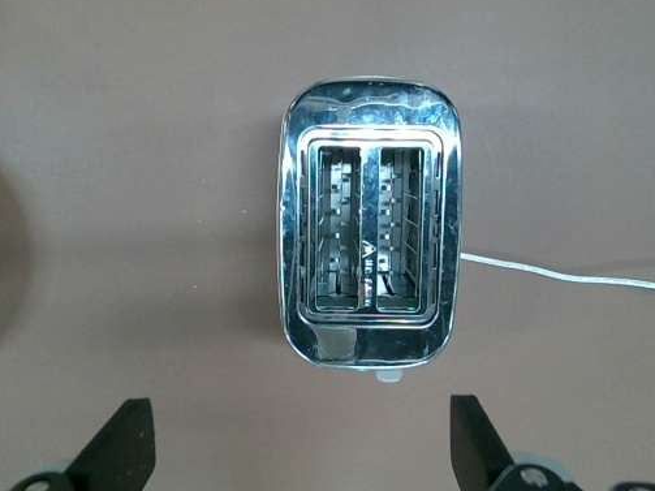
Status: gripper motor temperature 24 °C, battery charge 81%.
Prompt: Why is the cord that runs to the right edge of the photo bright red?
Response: The cord is white, not red.

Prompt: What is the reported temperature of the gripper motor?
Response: 24 °C

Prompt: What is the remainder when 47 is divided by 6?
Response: The remainder is 5, since 6 multiplied by 7 is 42.

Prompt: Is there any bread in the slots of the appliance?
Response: No, the slots are empty.

Prompt: If I'm looking through this camera, how far away is the toaster @ (370, 240)?
Response: 16.8 in.

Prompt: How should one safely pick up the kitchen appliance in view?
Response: Ensure that it is unplugged and cool, then grip it firmly by its outer sides.

